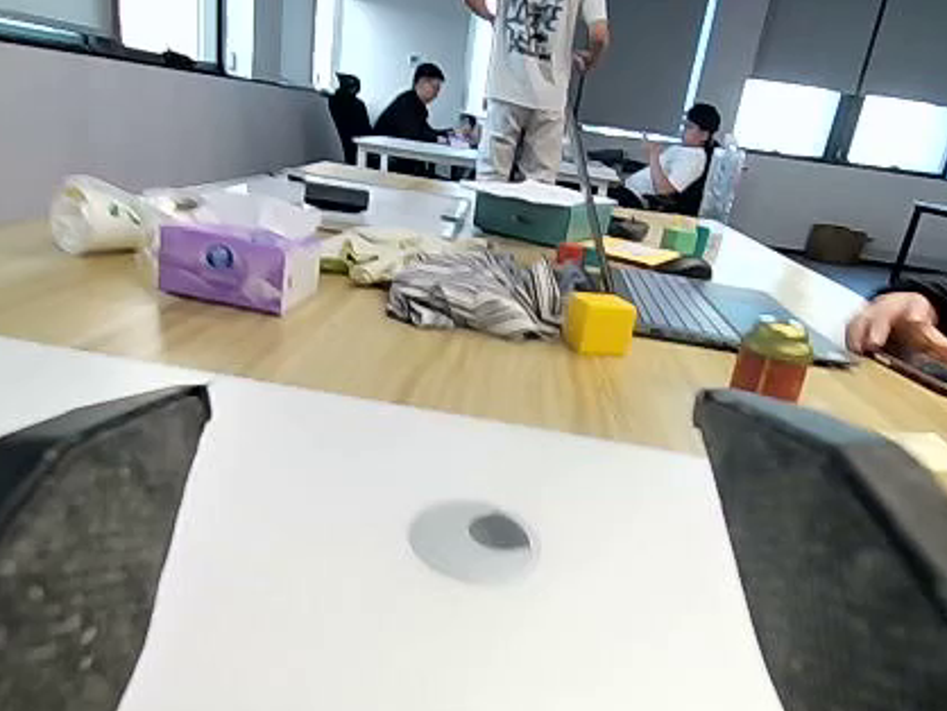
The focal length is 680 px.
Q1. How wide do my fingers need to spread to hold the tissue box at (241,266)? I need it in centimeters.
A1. I'd estimate 6.8 centimeters.

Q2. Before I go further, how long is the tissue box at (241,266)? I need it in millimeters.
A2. About 142 millimeters, I think.

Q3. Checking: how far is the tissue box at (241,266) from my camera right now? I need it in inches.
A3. The depth is 23.5 inches.

